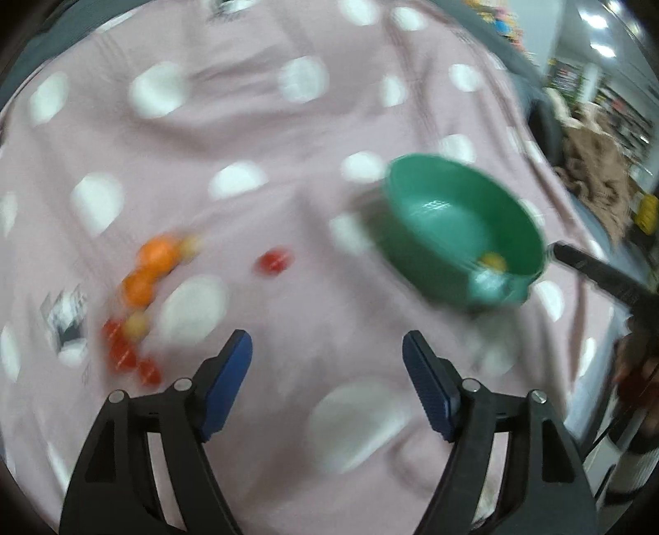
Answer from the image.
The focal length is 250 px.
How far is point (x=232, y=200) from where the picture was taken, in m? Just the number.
0.274
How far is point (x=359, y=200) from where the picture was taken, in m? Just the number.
0.330
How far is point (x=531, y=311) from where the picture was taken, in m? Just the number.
0.240
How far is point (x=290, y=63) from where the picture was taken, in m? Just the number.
0.255
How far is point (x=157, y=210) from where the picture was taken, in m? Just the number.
0.241
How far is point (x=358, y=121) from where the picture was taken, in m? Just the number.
0.377
